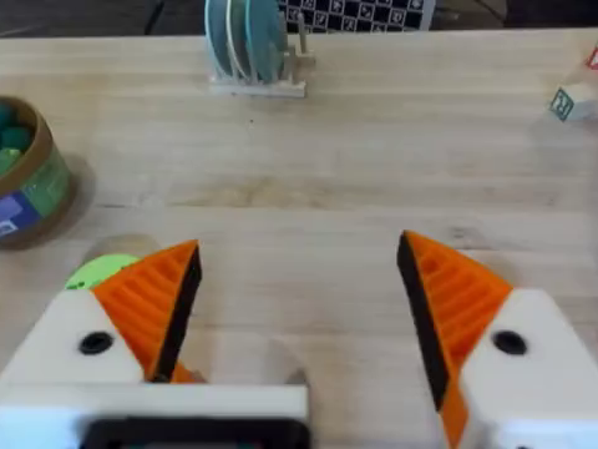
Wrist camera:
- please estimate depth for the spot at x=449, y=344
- 12.2 cm.
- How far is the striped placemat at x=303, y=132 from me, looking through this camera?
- I can't see the striped placemat here.
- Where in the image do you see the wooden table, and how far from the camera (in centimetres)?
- x=384, y=164, 51.1 cm
